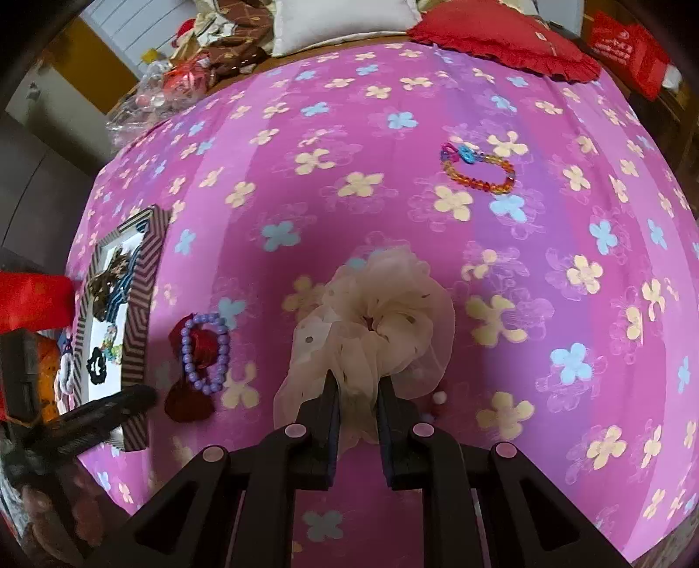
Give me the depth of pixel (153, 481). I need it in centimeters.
22.0
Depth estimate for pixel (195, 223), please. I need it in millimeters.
290
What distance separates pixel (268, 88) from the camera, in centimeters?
35.6
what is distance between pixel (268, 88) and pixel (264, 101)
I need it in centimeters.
5.7
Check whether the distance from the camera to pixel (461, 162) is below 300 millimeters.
yes
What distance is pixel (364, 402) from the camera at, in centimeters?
10.5
